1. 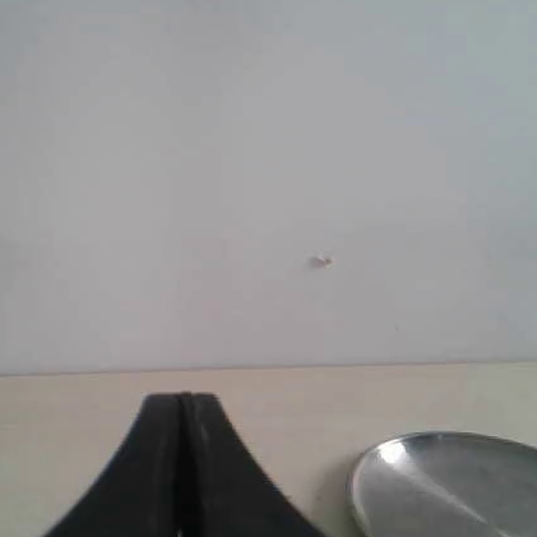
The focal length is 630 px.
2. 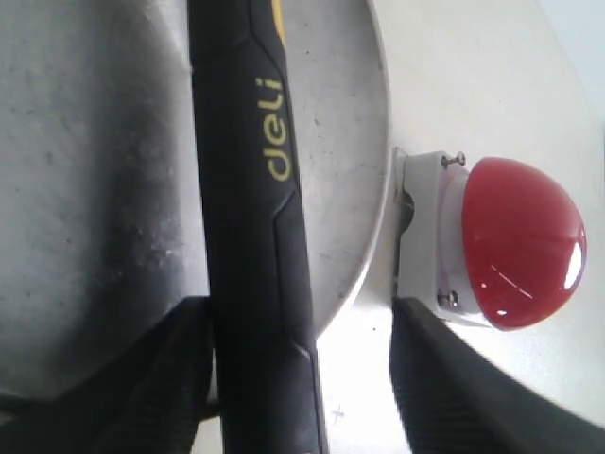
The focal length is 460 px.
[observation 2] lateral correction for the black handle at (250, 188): left 13 millimetres
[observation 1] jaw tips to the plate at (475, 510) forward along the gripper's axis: 267 millimetres
